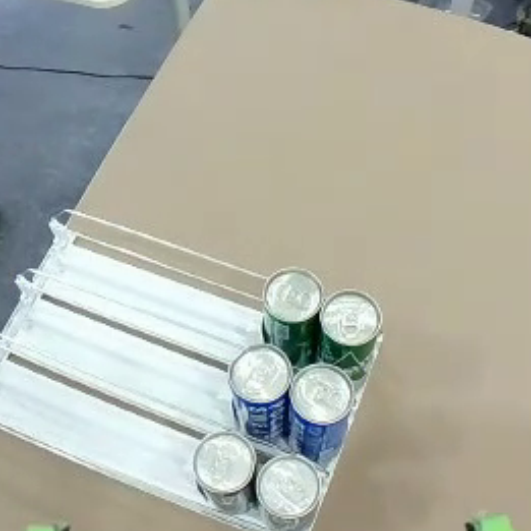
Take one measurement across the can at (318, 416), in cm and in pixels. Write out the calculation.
Real size: about 4.7 cm
Edges: (289, 416), (348, 416)
Apparent size = 348 - 289 = 59 px
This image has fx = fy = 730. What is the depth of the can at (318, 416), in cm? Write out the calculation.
Depth = focal length * real size / apparent size = 730 * 4.7 / 59 = 58.2 cm
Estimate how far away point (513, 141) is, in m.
0.868
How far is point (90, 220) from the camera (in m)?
0.819
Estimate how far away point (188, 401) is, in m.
0.722
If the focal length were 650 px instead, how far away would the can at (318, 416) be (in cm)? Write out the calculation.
Depth = focal length * real size / apparent size = 650 * 4.7 / 59 = 51.8 cm
